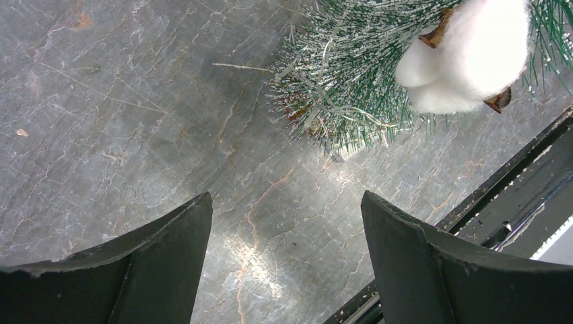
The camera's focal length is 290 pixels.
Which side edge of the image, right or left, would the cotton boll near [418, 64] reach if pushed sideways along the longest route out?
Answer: Left
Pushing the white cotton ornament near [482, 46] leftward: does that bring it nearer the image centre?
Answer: Yes
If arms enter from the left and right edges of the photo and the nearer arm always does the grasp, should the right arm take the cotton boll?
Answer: Yes
